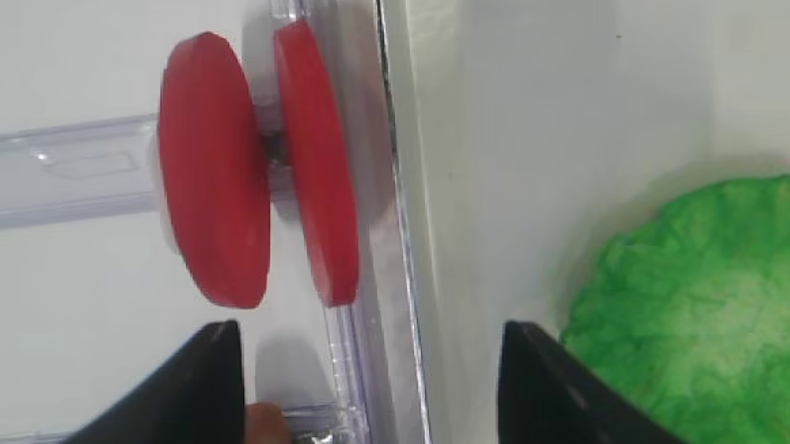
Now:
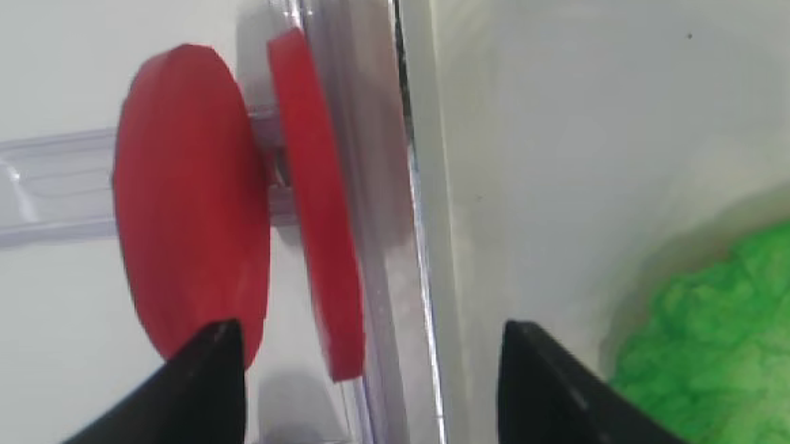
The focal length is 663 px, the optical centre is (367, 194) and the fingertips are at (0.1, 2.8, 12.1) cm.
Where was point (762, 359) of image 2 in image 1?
[692, 307]
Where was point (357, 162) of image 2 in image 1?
[345, 146]
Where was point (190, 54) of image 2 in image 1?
[211, 43]
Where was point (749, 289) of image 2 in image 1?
[677, 246]
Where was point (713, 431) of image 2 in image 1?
[655, 374]
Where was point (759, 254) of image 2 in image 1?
[683, 215]
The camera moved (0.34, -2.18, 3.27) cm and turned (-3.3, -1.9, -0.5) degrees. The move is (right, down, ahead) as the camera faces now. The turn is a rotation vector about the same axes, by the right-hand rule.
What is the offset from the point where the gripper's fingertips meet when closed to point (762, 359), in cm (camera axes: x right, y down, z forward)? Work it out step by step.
In image 1: (692, 307)
Lens distortion: small
Corrected for the turn = (692, 307) rotated by (3.3, 1.9, 0.5) degrees = (716, 273)
Shift in y = 273 - 359 = -86 px
Pixels from centre = 273 - 194 = 79 px
Depth = (focal length · move down - pixels from centre · move ahead) / shift = (663 · (-2.18) - 79 · 3.27) / (-86) = (-1445.34 - 258.33) / (-86) = -1703.67 / (-86) = 19.8 cm
Right of the camera ≈ 11.6 cm
Down from the camera ≈ 4.9 cm
From the fingertips = (right, down, depth) - fingertips = (11.6, 4.9, 19.8) - (0.1, 2.8, 12.1) = (11.5, 2.1, 7.7) cm
Between the fingers? no
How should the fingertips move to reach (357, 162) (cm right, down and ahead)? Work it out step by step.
In image 1: (345, 146)
Lens distortion: small
Corrected for the turn = (345, 146) rotated by (3.3, 1.9, 0.5) degrees = (368, 107)
Shift in y = 107 - 162 = -55 px
Pixels from centre = 107 - 194 = -87 px
Depth = (focal length · move down - pixels from centre · move ahead) / shift = (663 · (-2.18) - (-87) · 3.27) / (-55) = (-1445.34 - (-284.49)) / (-55) = -1160.85 / (-55) = 21.1 cm
Right of the camera = (x - centre x) · depth / focal length = (357 - 367) · 21.1 / 663 = -0.3 cm
Down from the camera = (y - centre y) · depth / focal length = (162 - 194) · 21.1 / 663 = -1.0 cm
From the fingertips = (right, down, depth) - fingertips = (-0.3, -1.0, 21.1) - (0.1, 2.8, 12.1) = (-0.4, -3.8, 9.0) cm
Between the fingers? no
